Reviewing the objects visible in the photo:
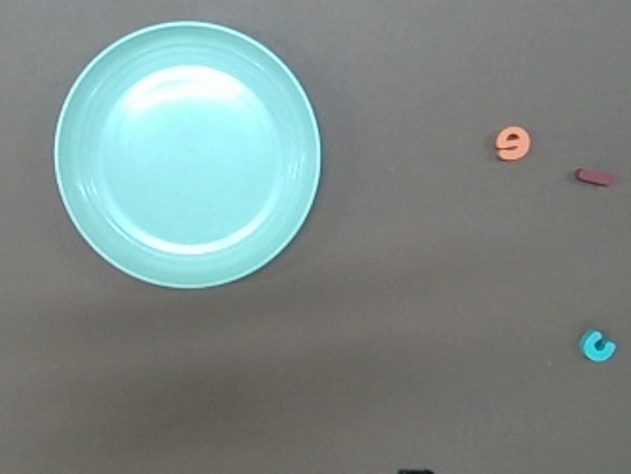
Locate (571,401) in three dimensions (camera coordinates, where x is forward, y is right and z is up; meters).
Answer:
(0.627, 0.205, -0.132)

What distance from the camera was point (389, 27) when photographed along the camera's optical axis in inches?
22.21

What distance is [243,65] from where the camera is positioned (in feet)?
1.781

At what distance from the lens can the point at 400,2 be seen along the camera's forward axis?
0.563 meters

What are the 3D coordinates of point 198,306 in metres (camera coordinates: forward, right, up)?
(0.578, -0.094, -0.055)

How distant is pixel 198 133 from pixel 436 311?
0.773ft

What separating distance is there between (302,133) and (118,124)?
13.9cm

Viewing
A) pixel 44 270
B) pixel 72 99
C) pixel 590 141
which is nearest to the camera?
pixel 72 99

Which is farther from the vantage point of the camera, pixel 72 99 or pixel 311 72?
pixel 311 72

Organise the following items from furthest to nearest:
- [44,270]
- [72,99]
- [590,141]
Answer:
[590,141] → [44,270] → [72,99]

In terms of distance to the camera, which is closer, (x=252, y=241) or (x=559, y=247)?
(x=252, y=241)

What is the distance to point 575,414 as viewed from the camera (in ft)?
2.063

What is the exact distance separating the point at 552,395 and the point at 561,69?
0.853ft

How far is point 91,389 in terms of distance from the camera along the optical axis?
57.7 cm

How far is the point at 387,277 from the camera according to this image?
593 millimetres

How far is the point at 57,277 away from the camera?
0.561 m

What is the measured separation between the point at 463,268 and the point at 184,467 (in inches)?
10.85

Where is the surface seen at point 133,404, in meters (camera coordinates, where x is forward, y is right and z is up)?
(0.583, -0.147, -0.135)

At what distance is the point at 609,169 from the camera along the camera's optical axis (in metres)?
0.602

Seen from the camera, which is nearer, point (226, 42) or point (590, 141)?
point (226, 42)

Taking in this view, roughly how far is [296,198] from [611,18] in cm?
27.8

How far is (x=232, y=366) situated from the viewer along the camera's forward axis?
58.8cm
